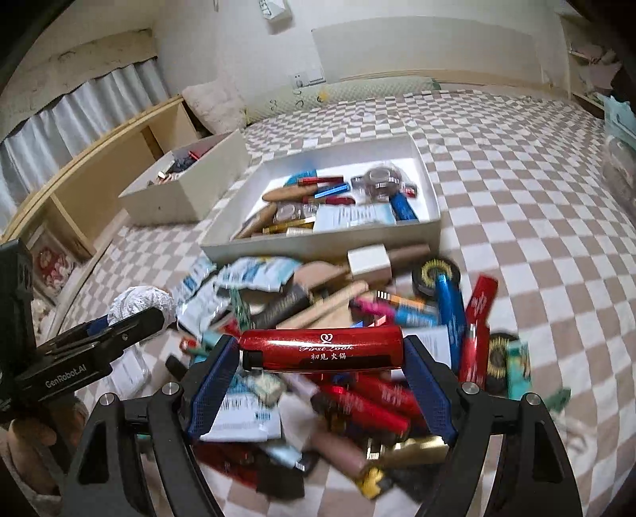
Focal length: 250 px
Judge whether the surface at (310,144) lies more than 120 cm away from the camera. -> no
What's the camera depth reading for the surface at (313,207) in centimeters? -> 33.6 cm
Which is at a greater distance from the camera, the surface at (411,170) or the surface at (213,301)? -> the surface at (411,170)
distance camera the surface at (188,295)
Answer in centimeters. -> 30.3 cm
